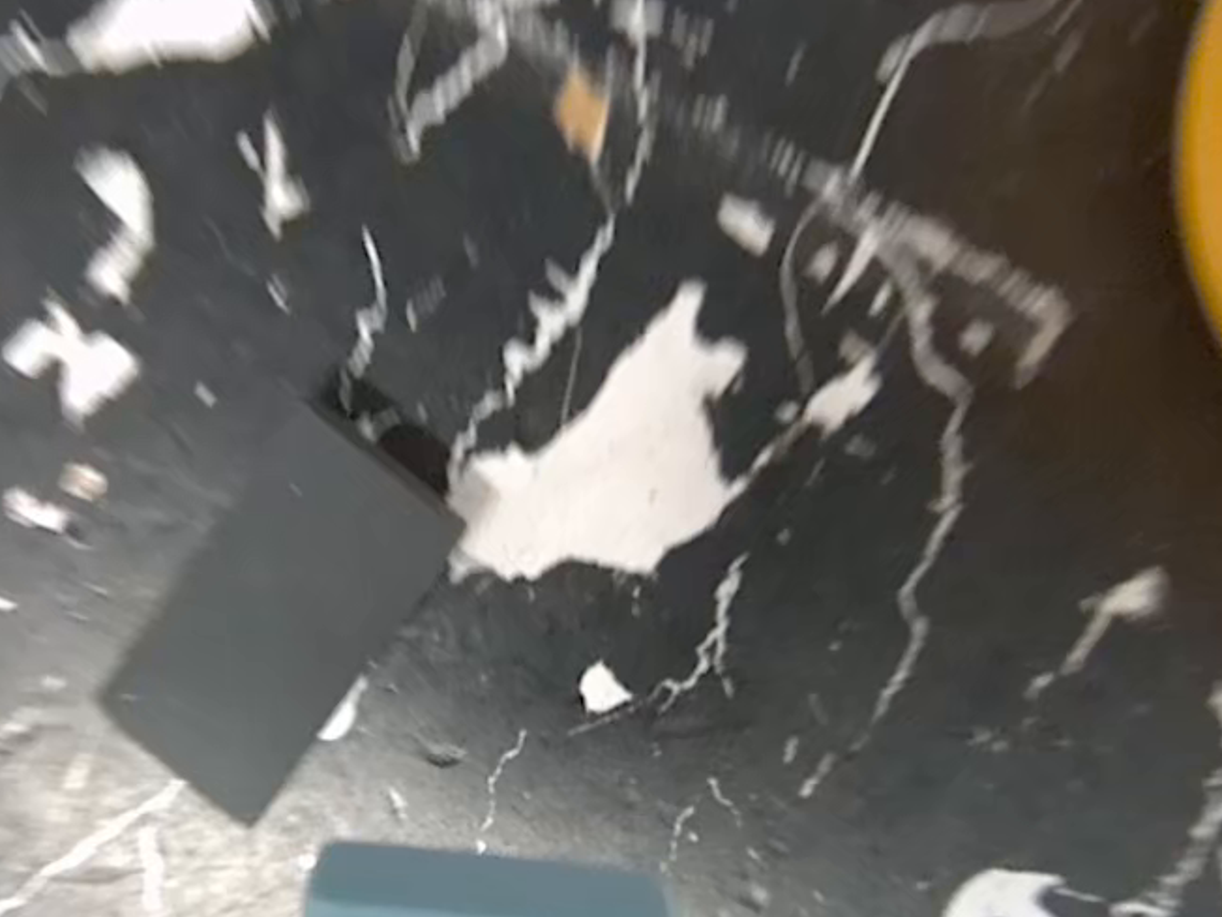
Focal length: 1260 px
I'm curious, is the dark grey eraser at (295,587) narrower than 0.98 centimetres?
No.
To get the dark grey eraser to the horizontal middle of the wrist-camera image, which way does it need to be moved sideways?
Right.
